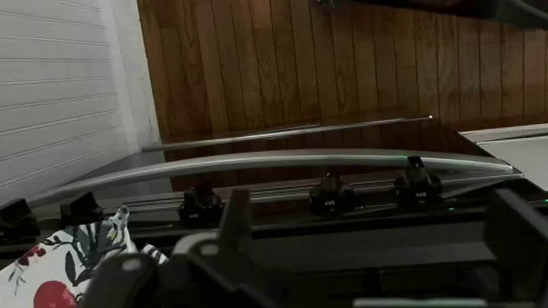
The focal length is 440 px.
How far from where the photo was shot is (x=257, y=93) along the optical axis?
4.298 feet

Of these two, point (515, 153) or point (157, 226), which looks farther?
point (515, 153)

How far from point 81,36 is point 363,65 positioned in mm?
741

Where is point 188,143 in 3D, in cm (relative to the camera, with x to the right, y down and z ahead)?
(-23.5, -2.9, 121.3)

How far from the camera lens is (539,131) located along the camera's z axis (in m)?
1.097

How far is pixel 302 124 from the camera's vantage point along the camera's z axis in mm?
1258

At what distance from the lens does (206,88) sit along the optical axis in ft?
4.371

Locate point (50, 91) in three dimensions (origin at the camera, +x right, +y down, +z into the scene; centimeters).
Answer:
(-47.6, -13.3, 94.6)

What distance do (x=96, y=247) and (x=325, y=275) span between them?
225mm

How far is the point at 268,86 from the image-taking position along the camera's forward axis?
1.299m

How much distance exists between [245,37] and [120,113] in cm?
41.3

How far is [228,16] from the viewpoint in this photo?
1.272m

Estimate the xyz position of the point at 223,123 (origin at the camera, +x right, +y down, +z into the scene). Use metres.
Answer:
(-0.155, -0.092, 1.348)

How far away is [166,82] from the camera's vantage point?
53.08 inches

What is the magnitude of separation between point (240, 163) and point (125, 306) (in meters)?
0.471

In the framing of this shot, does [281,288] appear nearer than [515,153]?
Yes

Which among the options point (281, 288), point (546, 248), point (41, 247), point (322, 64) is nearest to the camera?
point (281, 288)

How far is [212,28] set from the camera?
128.8 cm

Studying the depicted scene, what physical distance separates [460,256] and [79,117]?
915 mm

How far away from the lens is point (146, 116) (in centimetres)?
132.4

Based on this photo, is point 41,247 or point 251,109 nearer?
point 41,247

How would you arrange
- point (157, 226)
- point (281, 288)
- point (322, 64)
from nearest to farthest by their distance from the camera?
point (281, 288) < point (157, 226) < point (322, 64)

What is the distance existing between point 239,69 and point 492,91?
0.720 metres
